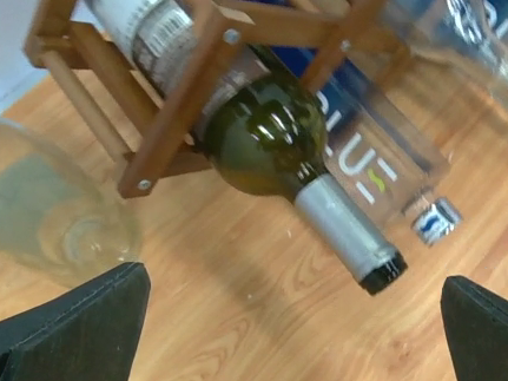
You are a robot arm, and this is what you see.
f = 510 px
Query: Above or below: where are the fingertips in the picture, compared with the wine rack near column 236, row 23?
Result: below
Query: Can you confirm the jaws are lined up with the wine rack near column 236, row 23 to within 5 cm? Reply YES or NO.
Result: YES
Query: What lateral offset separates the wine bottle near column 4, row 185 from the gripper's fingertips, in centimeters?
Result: left: 16.5 cm
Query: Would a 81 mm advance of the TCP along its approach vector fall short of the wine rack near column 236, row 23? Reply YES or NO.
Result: YES
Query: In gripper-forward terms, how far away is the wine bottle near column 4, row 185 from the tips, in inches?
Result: 4.4 in
